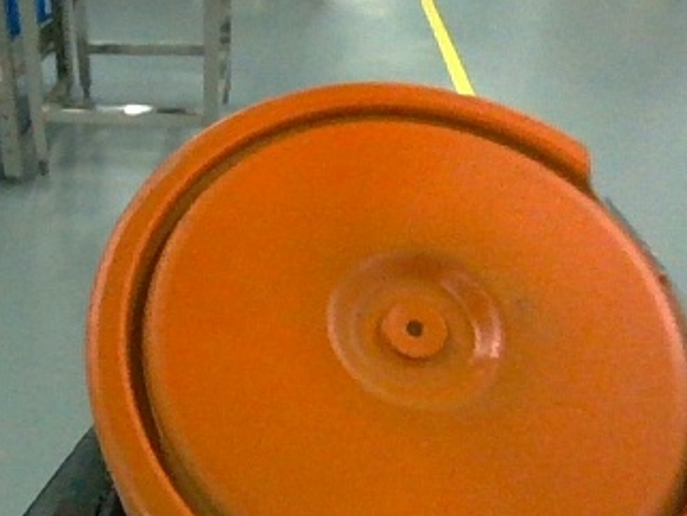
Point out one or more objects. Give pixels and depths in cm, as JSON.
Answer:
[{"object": "orange cylindrical plastic cap", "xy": [411, 397], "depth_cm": 6.7}]

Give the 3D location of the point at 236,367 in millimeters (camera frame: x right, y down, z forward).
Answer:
(-8, 8, 65)

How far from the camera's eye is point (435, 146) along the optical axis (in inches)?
2.79

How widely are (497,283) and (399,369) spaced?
1.0 cm

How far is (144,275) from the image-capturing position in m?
0.065

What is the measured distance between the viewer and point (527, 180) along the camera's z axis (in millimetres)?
71

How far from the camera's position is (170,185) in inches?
2.70

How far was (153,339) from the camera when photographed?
6.5 centimetres

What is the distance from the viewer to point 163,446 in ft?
0.207

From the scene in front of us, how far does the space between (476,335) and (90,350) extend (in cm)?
3.0

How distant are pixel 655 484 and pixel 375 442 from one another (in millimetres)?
21

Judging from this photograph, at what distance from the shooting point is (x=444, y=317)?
68mm

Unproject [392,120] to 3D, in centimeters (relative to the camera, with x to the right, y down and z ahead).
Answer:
(0.4, -1.1, 7.1)

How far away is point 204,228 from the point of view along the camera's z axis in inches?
2.64

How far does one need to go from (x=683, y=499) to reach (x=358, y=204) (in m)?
0.033
